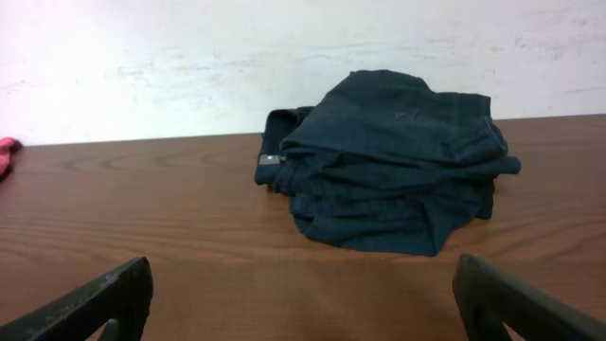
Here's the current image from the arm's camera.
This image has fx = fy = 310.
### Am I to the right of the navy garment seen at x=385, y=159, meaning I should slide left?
nope

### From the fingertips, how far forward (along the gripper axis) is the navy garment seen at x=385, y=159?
24.3 centimetres

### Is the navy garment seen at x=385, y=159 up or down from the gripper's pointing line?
down

